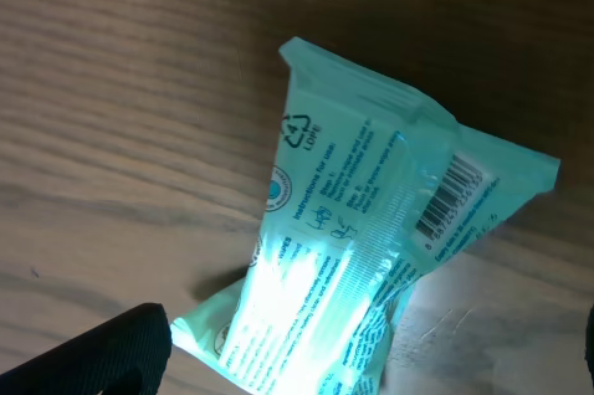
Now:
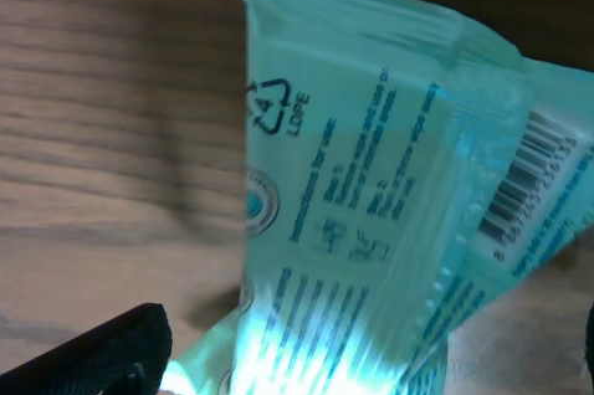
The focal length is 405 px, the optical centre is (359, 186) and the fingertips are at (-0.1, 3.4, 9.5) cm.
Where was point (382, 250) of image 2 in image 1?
[352, 232]
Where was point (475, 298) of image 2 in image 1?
[409, 274]
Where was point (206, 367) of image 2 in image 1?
[207, 322]
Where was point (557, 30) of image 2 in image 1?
[484, 110]
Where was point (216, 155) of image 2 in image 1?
[242, 163]
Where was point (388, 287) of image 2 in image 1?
[354, 259]
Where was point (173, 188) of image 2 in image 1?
[205, 183]
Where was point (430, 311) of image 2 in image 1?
[380, 280]
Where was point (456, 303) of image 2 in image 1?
[397, 276]
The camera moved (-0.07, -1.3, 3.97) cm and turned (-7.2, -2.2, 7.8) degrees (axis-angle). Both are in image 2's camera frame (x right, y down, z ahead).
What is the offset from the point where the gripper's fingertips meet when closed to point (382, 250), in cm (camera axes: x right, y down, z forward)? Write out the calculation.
Same point in image 1: (352, 232)
Lens distortion: small
With the camera's turn undone = (352, 232) rotated by (7.2, 2.2, -7.8) degrees = (370, 181)
Disparity in y = 181 - 250 = -69 px
Pixels from centre = 181 - 186 = -5 px
Depth = (focal length * move down - pixels from centre * move ahead) / disparity = (405 * (-1.3) - (-5) * 3.97) / (-69) = (-526.5 - (-19.85)) / (-69) = -506.65 / (-69) = 7.3 cm
Right of the camera = (x - centre x) * depth / focal length = (382 - 359) * 7.3 / 405 = 0.4 cm
Down from the camera = (y - centre y) * depth / focal length = (250 - 186) * 7.3 / 405 = 1.2 cm
Offset = (right, down, depth) - fingertips = (0.4, 1.2, 7.3) - (-0.1, 3.4, 9.5) = (0.5, -2.2, -2.2) cm
Between the fingers? no
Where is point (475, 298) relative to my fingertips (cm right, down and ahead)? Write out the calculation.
Same point in image 1: (409, 274)
Lens distortion: small
With the camera's turn undone = (409, 274) rotated by (7.2, 2.2, -7.8) degrees = (432, 214)
Disparity in y = 214 - 298 = -84 px
Pixels from centre = 214 - 186 = 28 px
Depth = (focal length * move down - pixels from centre * move ahead) / disparity = (405 * (-1.3) - 28 * 3.97) / (-84) = (-526.5 - 111.16) / (-84) = -637.66 / (-84) = 7.6 cm
Right of the camera = (x - centre x) * depth / focal length = (475 - 359) * 7.6 / 405 = 2.2 cm
Down from the camera = (y - centre y) * depth / focal length = (298 - 186) * 7.6 / 405 = 2.1 cm
Offset = (right, down, depth) - fingertips = (2.2, 2.1, 7.6) - (-0.1, 3.4, 9.5) = (2.3, -1.3, -1.9) cm
Between the fingers? no
